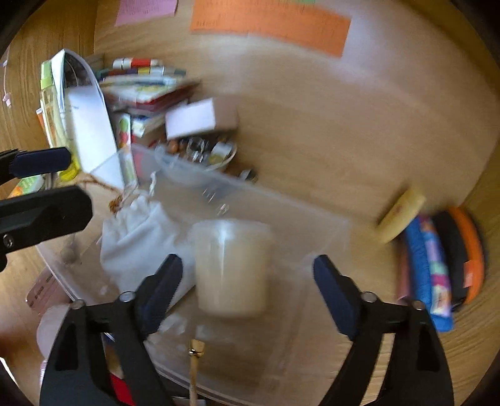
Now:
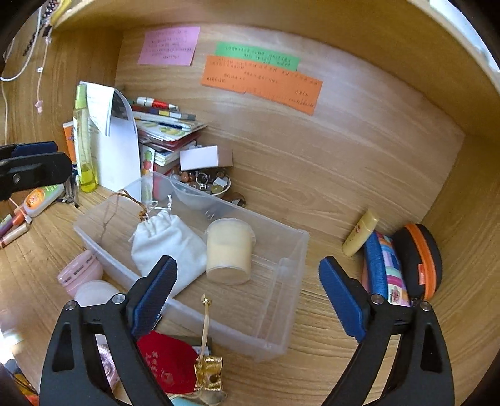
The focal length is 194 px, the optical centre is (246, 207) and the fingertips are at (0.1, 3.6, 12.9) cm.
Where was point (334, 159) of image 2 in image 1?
[371, 117]
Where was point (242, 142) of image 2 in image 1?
[248, 97]
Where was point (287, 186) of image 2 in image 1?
[311, 152]
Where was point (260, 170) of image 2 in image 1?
[275, 133]
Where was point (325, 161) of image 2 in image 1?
[360, 120]
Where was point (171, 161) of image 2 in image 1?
[154, 129]
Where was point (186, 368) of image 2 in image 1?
out of view
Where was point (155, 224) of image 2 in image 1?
[126, 219]
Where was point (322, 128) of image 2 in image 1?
[353, 76]
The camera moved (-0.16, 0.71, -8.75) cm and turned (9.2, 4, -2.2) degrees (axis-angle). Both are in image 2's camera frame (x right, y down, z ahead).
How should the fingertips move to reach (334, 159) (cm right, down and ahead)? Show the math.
In image 1: (371, 117)
Lens distortion: too large to triangulate
Estimated depth ≈ 30.7 cm
Right of the camera ≈ 15.4 cm
Down from the camera ≈ -8.5 cm
From the fingertips = (right, down, depth) − fingertips = (15.4, -8.5, 30.7) − (0.1, 3.6, 12.9) = (15.3, -12.1, 17.8) cm
Between the fingers? no
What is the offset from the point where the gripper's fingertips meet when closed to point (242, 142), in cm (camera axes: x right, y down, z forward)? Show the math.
In image 1: (248, 97)
Lens distortion: too large to triangulate
Estimated depth ≈ 34.1 cm
Right of the camera ≈ -0.8 cm
Down from the camera ≈ -12.0 cm
From the fingertips = (right, down, depth) − fingertips = (-0.8, -12.0, 34.1) − (0.1, 3.6, 12.9) = (-0.9, -15.6, 21.2) cm
Between the fingers? no
